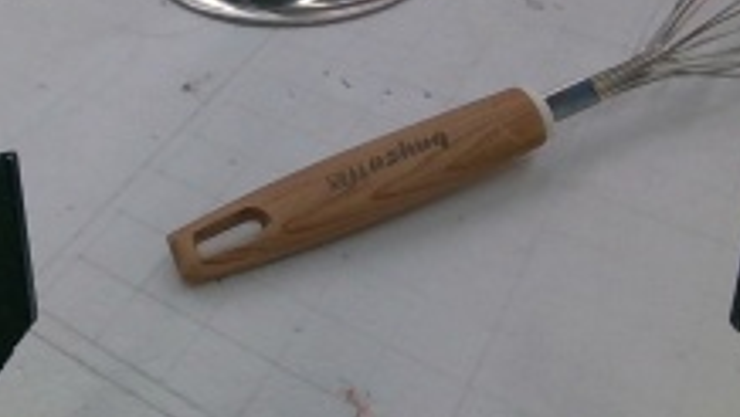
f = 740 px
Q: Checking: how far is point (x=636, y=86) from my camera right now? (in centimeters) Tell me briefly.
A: The distance from the camera to point (x=636, y=86) is 26.8cm.
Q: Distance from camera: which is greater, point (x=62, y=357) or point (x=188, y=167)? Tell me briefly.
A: Of the pair point (x=62, y=357) and point (x=188, y=167), the one farther out is point (x=188, y=167).
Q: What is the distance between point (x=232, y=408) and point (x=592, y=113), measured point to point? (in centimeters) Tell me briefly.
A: The real-world distance between point (x=232, y=408) and point (x=592, y=113) is approximately 15.9cm.
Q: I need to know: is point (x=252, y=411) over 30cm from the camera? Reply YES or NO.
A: NO
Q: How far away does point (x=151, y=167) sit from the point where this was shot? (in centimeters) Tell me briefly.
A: The distance between the lens and point (x=151, y=167) is 24.4cm.
